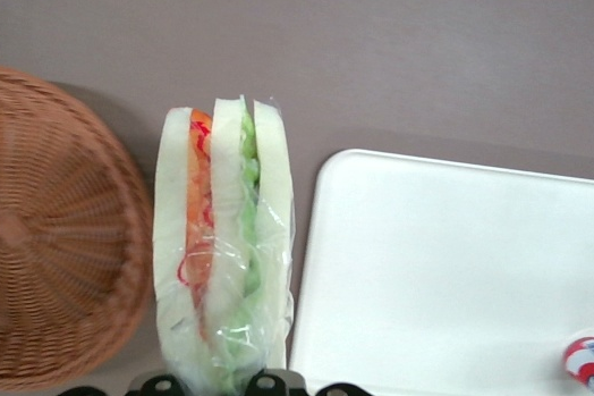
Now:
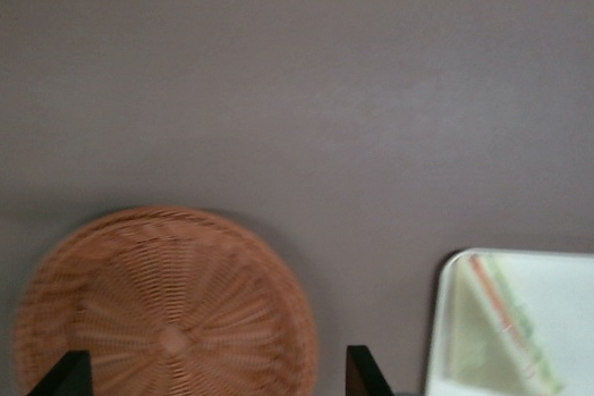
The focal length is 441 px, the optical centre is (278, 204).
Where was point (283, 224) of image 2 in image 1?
[140, 106]
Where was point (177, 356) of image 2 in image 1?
[13, 246]
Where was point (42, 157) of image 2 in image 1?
out of view
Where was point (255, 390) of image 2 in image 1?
[102, 292]
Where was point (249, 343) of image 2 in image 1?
[96, 239]
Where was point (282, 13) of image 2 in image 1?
out of view
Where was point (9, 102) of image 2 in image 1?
out of view
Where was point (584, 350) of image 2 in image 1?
[478, 281]
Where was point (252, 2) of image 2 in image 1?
out of view
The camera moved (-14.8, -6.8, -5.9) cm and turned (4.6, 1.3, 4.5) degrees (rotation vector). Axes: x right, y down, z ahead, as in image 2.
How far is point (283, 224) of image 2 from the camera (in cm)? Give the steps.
In image 1: (140, 106)
Lens distortion: small
Without the rotation = (140, 106) rotated by (-4.6, -1.3, -4.5) degrees = (125, 153)
Parallax in x = 125 − 283 = -158 px
Pixels from centre = 125 − 278 = -153 px
Depth = (focal length × move right − pixels from centre × move ahead) / parallax = (441 × (-14.8) − (-153) × (-5.9)) / (-158) = (-6526.8 − 902.7) / (-158) = -7429.5 / (-158) = 47.0 cm
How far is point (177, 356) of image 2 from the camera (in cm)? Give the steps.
In image 1: (13, 246)
Lens distortion: small
Without the rotation = (13, 246) rotated by (-4.6, -1.3, -4.5) degrees = (1, 305)
Parallax in x = 1 − 177 = -176 px
Pixels from centre = 1 − 278 = -277 px
Depth = (focal length × move right − pixels from centre × move ahead) / parallax = (441 × (-14.8) − (-277) × (-5.9)) / (-176) = (-6526.8 − 1634.3) / (-176) = -8161.1 / (-176) = 46.4 cm
